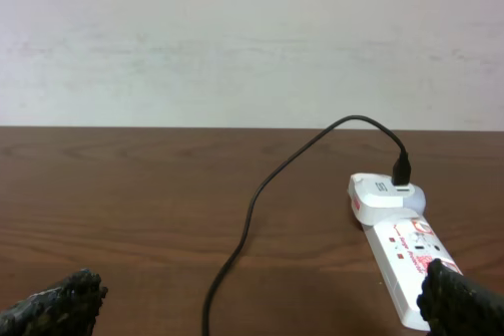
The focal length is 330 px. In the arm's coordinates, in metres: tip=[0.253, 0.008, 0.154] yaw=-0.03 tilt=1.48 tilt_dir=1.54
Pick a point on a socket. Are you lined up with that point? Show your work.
Socket: pixel (401, 252)
Going straight down, the gripper lands: below the picture
Gap right in the picture: about 0.127 m
Gap up in the picture: about 0.153 m
Picture right, in the arm's axes = (cos(yaw), sin(yaw)) = (cos(-0.03), sin(-0.03)) = (1.000, -0.030)
Picture up, in the arm's axes = (-sin(yaw), cos(yaw)) = (0.030, 1.000)
Move = gap right * picture right + gap up * picture up = 0.127 * (1.000, -0.030) + 0.153 * (0.030, 1.000) = (0.132, 0.149) m
New position = tip + move = (0.253, 0.008) + (0.132, 0.149) = (0.385, 0.157) m
Distance to move = sqrt(0.132^2 + 0.149^2) = 0.199 m
Lined up (within 0.02 m)? 0.199 >= 0.02, so no
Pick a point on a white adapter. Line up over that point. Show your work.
White adapter: pixel (381, 193)
Going straight down, the gripper lands: below the picture
Gap right in the picture: about 0.122 m
Gap up in the picture: about 0.205 m
Picture right, in the arm's axes = (cos(yaw), sin(yaw)) = (cos(-0.03), sin(-0.03)) = (1.000, -0.030)
Picture up, in the arm's axes = (-sin(yaw), cos(yaw)) = (0.030, 1.000)
Move = gap right * picture right + gap up * picture up = 0.122 * (1.000, -0.030) + 0.205 * (0.030, 1.000) = (0.128, 0.201) m
New position = tip + move = (0.253, 0.008) + (0.128, 0.201) = (0.381, 0.209) m
Distance to move = sqrt(0.128^2 + 0.201^2) = 0.238 m
Lined up before moving (within 0.02 m)? 0.238 >= 0.02, so no
